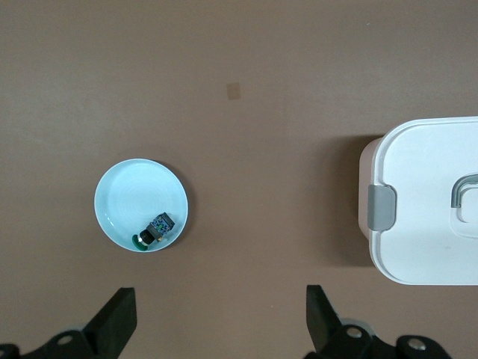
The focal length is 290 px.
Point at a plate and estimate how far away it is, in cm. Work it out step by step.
Pixel: (138, 194)
Edge pixels: (119, 162), (162, 249)
Size in the image = √((162 − 119)² + (249 − 162)²) = 97 px
True size ≈ 18.6 cm
Distance = focal length × true size / size in the image = 290 × 18.6 / 97 = 55.6 cm
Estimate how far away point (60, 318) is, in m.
0.621
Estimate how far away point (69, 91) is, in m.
0.554
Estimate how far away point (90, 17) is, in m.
0.533
